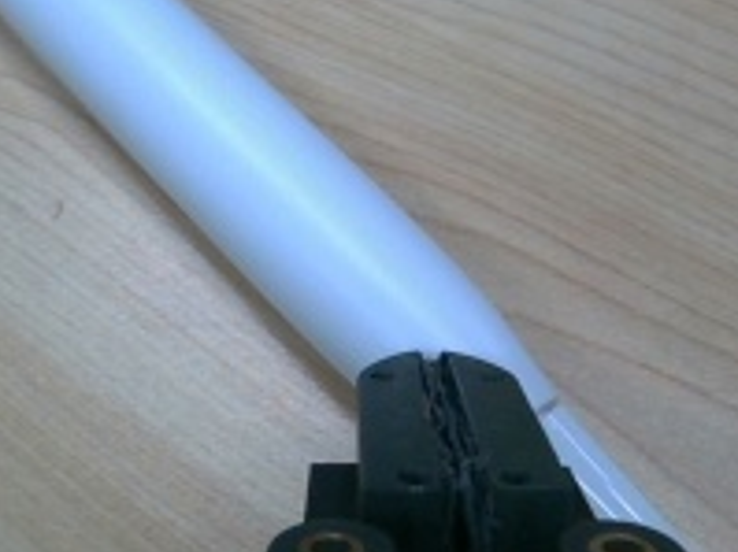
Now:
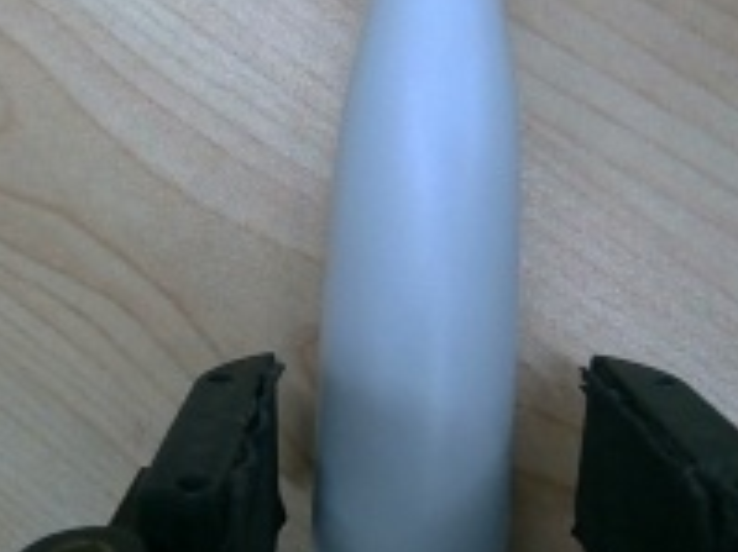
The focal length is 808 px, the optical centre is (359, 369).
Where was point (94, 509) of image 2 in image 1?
[12, 267]
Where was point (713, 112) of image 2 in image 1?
out of view
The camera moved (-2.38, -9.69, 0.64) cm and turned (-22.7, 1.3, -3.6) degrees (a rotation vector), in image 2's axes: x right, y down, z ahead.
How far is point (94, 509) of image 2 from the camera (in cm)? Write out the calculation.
Match in image 1: (12, 267)
Lens distortion: small
With the camera's turn undone = (12, 267) rotated by (22.7, -1.3, 3.6) degrees = (-46, -127)
Shift in y = -127 − 509 = -636 px
Pixels from centre = -127 − 369 = -496 px
Depth = (focal length × move down − pixels from centre × move ahead) / shift = (808 × (-9.69) − (-496) × 0.64) / (-636) = (-7829.52 − (-317.44)) / (-636) = -7512.08 / (-636) = 11.8 cm
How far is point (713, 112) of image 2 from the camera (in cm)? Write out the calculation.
Match in image 1: out of view, so can't triangulate
Depth ≈ 11.0 cm
